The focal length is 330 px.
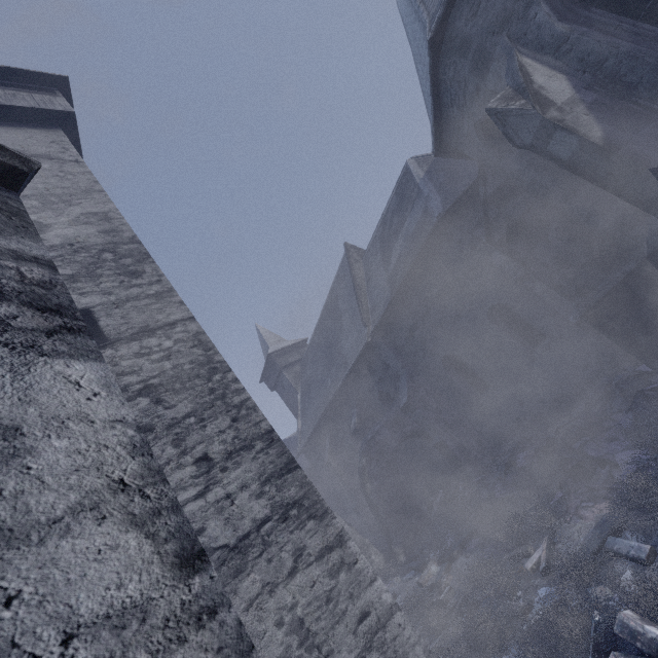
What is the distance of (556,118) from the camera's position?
462cm

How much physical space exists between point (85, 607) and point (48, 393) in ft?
1.73

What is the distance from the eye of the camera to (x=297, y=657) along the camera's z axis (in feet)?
10.6

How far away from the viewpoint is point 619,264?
6605 millimetres

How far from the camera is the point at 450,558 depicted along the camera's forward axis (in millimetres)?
8188

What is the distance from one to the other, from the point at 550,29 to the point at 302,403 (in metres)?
24.0

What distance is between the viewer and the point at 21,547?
1.98ft

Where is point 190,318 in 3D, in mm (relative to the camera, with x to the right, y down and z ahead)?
(-2343, -183, 5574)

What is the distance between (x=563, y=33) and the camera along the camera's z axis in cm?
490

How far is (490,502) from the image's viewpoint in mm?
8562

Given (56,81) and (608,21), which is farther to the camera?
(56,81)

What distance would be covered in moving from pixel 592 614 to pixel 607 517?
176 centimetres

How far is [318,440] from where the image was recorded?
73.1 ft

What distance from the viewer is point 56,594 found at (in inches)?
23.3

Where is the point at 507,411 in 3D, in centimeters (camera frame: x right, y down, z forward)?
(659, 306, 1216)

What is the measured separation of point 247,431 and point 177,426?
0.90m

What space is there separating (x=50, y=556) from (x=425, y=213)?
536 inches

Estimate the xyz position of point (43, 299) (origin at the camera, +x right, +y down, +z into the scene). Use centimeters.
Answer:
(-97, -10, 112)

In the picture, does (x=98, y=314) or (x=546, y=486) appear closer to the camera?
(x=98, y=314)

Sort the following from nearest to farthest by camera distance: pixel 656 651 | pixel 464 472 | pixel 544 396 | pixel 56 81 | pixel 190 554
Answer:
pixel 190 554 → pixel 656 651 → pixel 56 81 → pixel 544 396 → pixel 464 472

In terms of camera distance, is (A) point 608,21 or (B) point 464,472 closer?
(A) point 608,21

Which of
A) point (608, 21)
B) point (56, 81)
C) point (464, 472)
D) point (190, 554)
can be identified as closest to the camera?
point (190, 554)

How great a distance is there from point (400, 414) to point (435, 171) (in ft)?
33.6
